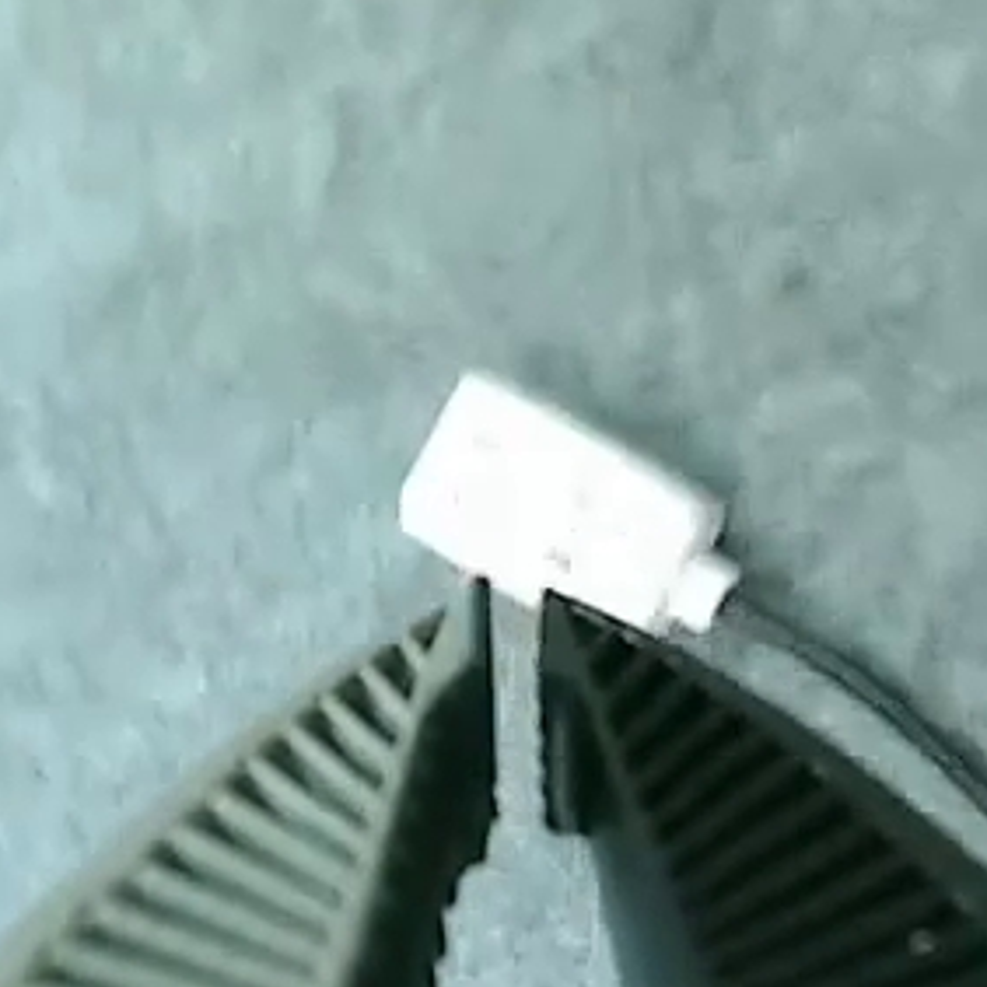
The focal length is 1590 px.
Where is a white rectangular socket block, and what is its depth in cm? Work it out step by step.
Position in the image: (523, 495)
Endpoints: (424, 444), (716, 604)
Size in the image = sqrt((716 - 424)**2 + (604 - 444)**2) = 333 px
True size ~ 5.3 cm
Depth = focal length * true size / size in the image = 1590 * 5.3 / 333 = 25.3 cm
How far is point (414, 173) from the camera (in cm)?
25.7
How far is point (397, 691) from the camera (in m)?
0.11
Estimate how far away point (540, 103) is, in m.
0.25
